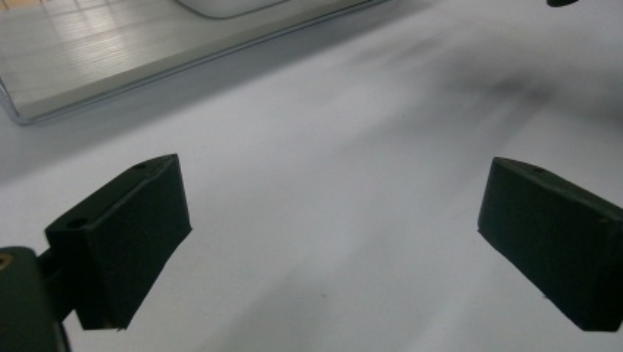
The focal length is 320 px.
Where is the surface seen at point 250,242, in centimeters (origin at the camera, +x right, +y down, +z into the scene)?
(-3.0, 3.2, 15.5)

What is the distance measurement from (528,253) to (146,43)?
27.6cm

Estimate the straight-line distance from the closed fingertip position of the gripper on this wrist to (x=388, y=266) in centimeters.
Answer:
6.3

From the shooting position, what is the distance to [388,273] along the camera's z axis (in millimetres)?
148

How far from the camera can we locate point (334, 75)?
0.258m

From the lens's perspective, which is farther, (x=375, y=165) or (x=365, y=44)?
(x=365, y=44)

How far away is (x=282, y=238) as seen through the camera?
0.158 metres

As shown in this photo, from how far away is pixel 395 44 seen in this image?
0.298 m

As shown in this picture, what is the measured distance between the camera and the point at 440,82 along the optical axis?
0.852ft

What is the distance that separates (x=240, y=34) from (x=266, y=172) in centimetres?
14.2

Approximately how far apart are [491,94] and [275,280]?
22.3 cm

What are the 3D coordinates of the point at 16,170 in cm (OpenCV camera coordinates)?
(-16.4, -0.3, 17.6)

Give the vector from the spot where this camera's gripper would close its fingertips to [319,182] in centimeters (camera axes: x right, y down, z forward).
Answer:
(-0.5, 0.2, 7.1)

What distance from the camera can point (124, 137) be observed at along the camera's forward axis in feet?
0.652

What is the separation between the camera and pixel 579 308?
0.066 m

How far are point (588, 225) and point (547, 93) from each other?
252 mm

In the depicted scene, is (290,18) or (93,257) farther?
(290,18)

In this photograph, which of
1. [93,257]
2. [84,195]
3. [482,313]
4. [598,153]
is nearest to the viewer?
[93,257]

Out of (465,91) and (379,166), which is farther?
(465,91)

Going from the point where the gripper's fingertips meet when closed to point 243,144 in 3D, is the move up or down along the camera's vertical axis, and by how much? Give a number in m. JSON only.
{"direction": "up", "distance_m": 0.022}

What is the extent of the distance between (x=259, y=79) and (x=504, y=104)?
0.191 m

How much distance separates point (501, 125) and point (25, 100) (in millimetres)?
314

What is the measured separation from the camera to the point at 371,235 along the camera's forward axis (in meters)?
0.162

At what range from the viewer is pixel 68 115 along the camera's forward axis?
0.209 metres

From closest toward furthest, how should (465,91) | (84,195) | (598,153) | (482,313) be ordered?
1. (482,313)
2. (84,195)
3. (598,153)
4. (465,91)

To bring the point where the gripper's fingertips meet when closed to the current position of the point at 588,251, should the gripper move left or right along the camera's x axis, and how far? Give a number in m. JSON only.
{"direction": "right", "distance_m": 0.046}

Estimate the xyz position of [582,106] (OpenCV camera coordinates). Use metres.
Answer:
(0.214, -0.055, 0.249)
